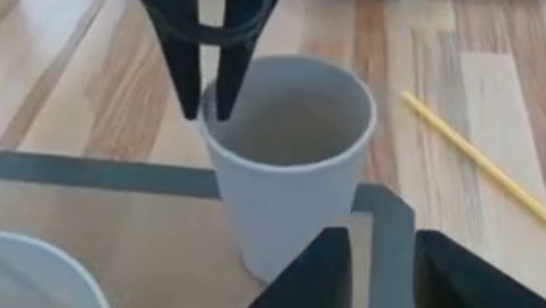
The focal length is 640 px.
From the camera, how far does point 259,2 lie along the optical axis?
271 millimetres

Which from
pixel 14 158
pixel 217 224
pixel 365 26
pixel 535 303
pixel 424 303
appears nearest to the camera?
pixel 535 303

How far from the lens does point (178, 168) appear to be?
1.419 ft

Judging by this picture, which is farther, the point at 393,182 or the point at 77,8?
the point at 77,8

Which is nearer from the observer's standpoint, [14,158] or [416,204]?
[416,204]

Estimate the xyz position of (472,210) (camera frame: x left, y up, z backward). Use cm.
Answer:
(-12.7, -3.6, -39.6)

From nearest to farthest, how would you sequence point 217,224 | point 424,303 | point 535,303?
point 535,303 < point 424,303 < point 217,224

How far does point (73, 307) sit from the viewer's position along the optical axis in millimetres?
298

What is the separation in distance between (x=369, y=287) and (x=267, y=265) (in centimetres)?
6.2

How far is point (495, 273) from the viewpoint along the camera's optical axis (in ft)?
0.273

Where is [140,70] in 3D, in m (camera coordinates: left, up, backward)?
(0.103, 0.067, -0.512)

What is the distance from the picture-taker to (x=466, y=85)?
48.6cm

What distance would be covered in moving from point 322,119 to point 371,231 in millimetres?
90

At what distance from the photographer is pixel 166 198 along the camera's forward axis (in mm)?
414

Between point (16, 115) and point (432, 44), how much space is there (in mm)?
331

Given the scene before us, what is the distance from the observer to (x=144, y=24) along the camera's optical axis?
1.833 ft

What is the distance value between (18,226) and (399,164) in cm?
24.5

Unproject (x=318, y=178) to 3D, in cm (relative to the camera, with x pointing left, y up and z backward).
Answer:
(-2.0, -1.1, -28.0)

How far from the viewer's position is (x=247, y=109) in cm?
33.0

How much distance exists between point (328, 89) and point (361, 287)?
0.377 feet

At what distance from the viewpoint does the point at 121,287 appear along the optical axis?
1.200 feet

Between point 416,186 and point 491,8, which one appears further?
point 491,8

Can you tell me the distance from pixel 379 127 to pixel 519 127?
0.103m
